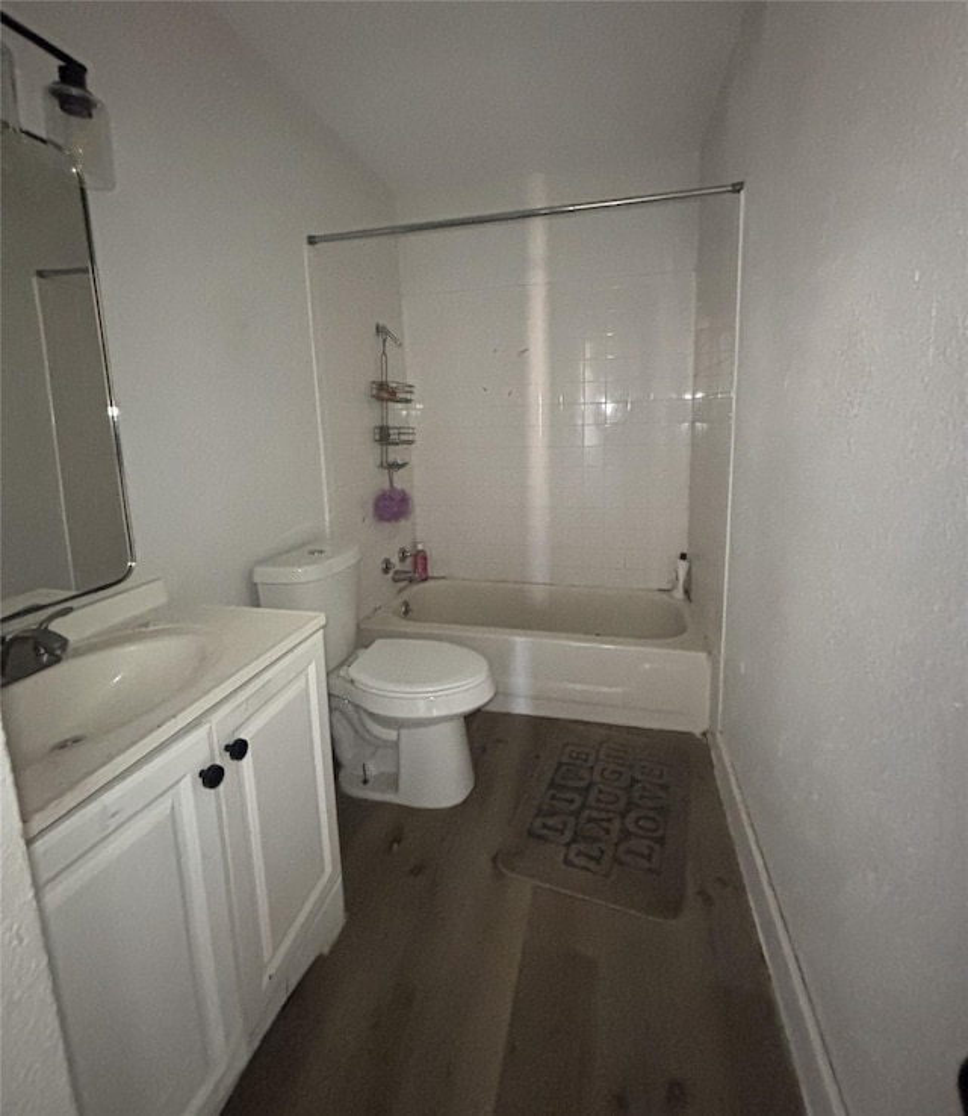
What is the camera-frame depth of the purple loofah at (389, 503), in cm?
281.6
